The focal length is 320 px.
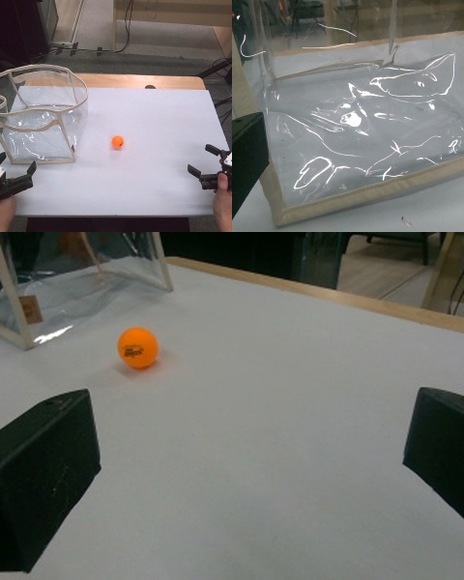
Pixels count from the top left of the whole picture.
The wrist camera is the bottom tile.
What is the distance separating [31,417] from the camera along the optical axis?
71 mm

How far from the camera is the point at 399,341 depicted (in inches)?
13.74

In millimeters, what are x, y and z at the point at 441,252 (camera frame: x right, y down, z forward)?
(823, -601, 1236)

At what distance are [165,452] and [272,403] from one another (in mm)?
101

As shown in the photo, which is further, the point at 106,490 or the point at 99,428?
the point at 99,428

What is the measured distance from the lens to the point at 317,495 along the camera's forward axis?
20.0 centimetres

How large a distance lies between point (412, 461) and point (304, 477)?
0.128m

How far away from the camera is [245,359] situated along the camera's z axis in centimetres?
33.4

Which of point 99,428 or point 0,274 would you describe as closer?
point 99,428

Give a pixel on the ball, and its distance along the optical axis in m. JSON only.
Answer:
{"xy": [138, 347], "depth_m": 0.302}

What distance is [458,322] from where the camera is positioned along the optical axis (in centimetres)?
42.2

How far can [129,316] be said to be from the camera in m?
0.431

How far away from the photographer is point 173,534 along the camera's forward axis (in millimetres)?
184

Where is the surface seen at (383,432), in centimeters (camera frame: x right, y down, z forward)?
(11.6, 2.1, 24.1)

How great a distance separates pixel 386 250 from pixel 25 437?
156.89 inches

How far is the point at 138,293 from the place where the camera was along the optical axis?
0.499m

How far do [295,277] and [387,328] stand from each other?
62.33 inches

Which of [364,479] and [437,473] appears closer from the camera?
[437,473]
